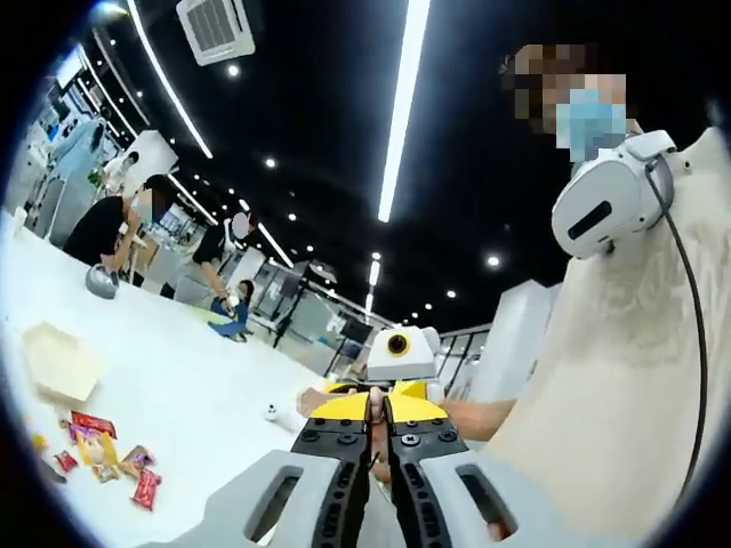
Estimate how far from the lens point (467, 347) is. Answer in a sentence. From the lens, point (467, 347) is about 4.648 metres away.
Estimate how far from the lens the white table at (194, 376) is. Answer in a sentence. From the lens, the white table at (194, 376) is about 0.571 metres away.
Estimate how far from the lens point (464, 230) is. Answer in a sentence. From the lens, point (464, 230) is about 2.720 metres away.
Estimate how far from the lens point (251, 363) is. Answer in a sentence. From the lens, point (251, 363) is about 1.087 metres away.
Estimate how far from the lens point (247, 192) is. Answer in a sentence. From the lens, point (247, 192) is about 4.191 metres away.
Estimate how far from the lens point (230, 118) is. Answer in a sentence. From the lens, point (230, 118) is about 2.397 metres away.
